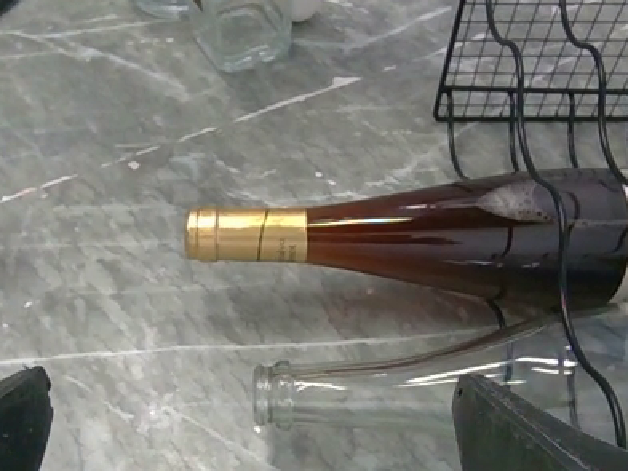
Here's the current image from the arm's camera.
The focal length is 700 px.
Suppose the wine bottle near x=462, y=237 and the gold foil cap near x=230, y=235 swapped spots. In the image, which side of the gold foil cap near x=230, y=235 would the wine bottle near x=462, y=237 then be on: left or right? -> Left
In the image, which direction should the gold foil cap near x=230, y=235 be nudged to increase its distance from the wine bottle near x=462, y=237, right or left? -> Left
